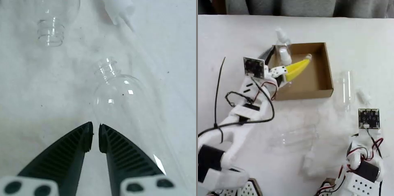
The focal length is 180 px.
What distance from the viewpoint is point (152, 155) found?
169 mm

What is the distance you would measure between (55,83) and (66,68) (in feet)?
0.054

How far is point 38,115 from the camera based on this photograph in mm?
152

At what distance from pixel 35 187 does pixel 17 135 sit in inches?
3.29

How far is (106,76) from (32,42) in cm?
7.1

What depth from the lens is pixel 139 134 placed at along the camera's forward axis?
170 mm

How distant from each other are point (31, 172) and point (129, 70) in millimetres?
126

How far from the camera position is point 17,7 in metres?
0.163

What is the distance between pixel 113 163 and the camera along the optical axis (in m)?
0.094

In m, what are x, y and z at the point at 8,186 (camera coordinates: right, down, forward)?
(-0.035, 0.034, 0.073)

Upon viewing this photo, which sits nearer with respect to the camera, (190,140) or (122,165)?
(122,165)

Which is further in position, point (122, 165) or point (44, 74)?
point (44, 74)

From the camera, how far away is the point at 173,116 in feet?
0.591

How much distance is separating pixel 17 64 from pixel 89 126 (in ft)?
0.267

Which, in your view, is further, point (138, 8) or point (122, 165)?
point (138, 8)

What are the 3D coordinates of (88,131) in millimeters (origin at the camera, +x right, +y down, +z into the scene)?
(-7, 22, 123)

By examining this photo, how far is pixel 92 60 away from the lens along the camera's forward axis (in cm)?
17.1

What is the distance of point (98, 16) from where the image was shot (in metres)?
0.181

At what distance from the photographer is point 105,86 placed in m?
0.171

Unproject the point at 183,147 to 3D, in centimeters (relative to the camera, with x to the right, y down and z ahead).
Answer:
(8.2, 4.8, 17.6)

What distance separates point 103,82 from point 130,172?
9.9cm
